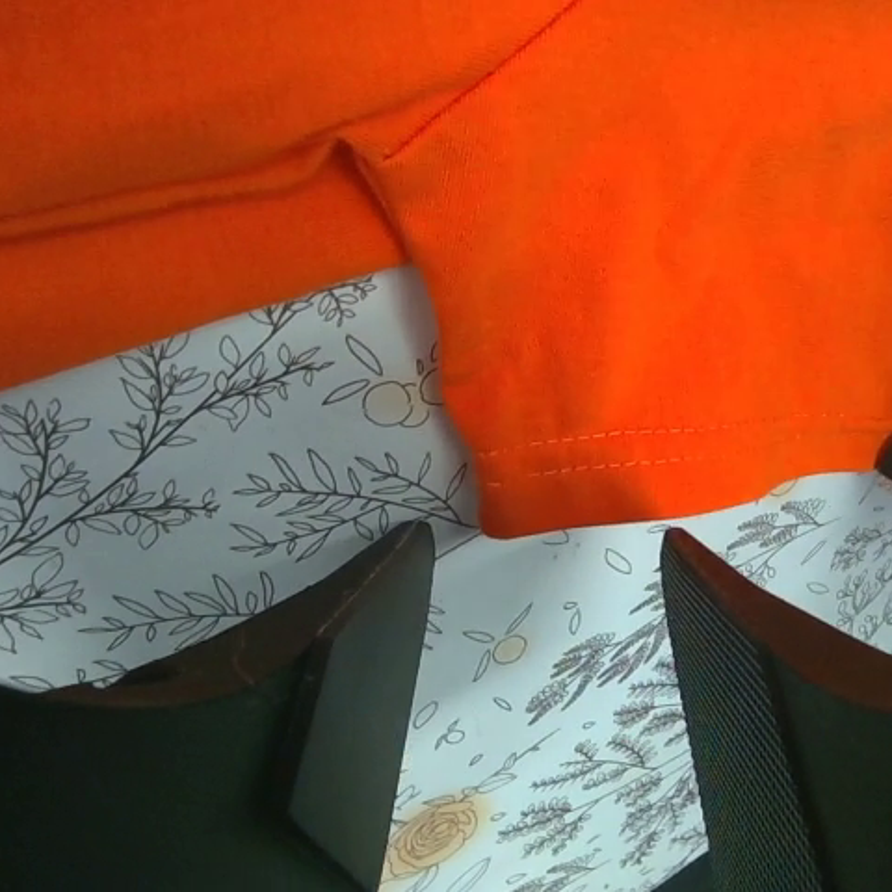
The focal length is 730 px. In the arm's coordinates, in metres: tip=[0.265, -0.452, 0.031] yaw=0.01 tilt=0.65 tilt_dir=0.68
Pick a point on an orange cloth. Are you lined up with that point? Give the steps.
Orange cloth: pixel (699, 227)
Going straight down, the gripper lands at: (540, 540)
Gap right in the picture ≈ 0.037 m
Gap up in the picture ≈ 0.059 m
Picture right, in the arm's axes = (cos(yaw), sin(yaw)) = (cos(0.01), sin(0.01)) = (1.000, 0.010)
Picture up, in the arm's axes = (-sin(yaw), cos(yaw)) = (-0.010, 1.000)
Move = gap right × picture right + gap up × picture up = 0.037 × (1.000, 0.010) + 0.059 × (-0.010, 1.000) = (0.036, 0.059) m
Target = tip + move = (0.265, -0.452) + (0.036, 0.059) = (0.301, -0.393) m
Distance to move = √(0.036² + 0.059²) = 0.069 m
Lined up (within 0.02 m)? 0.069 ≥ 0.02, so no
